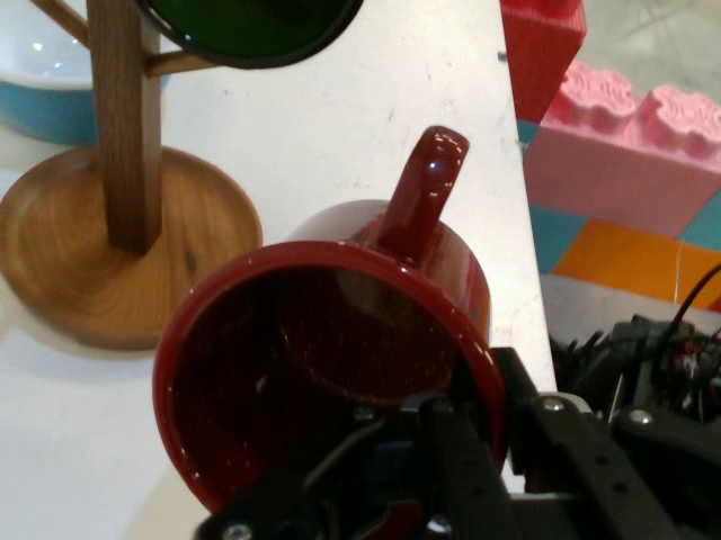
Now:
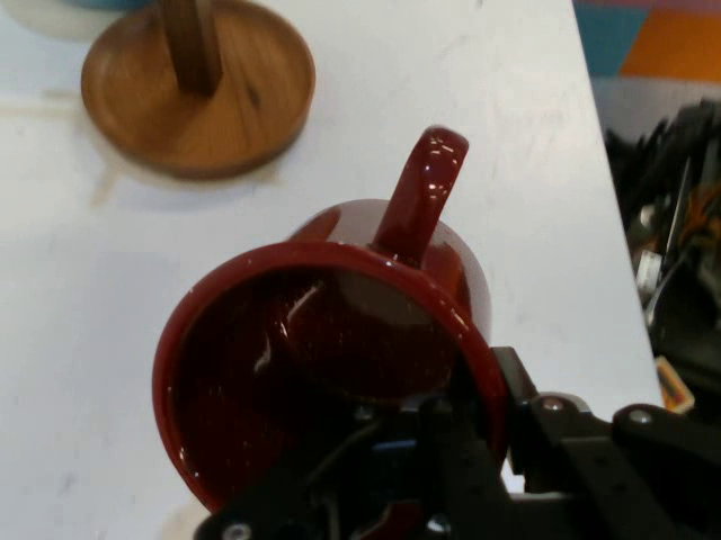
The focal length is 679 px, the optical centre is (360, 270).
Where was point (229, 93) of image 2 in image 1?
[164, 254]
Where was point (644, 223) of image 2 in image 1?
hidden
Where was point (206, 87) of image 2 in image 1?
[140, 242]
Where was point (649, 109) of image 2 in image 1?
[580, 312]
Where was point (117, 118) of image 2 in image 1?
[27, 264]
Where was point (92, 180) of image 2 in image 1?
out of view
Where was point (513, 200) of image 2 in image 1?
hidden
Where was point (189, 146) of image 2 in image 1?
[105, 308]
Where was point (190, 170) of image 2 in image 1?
[100, 336]
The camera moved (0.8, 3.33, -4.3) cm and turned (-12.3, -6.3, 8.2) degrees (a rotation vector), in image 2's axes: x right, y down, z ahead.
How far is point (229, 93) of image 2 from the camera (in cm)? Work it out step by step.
Same point in image 1: (164, 254)
Lens distortion: small
Corrected for the turn = (164, 254) rotated by (12.3, 6.3, -8.2) degrees = (228, 131)
Shift in y = 131 - 93 = 38 px
Pixels from centre = 131 - 270 = -139 px
Depth = (focal length · move down - pixels from centre · move ahead) / shift = (679 · 3.33 - (-139) · (-4.3)) / 38 = (2261.07 - 597.7) / 38 = 1663.37 / 38 = 43.8 cm
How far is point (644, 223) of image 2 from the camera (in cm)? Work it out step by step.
Same point in image 1: hidden, so can't triangulate
Depth by eye ≈ 79.3 cm
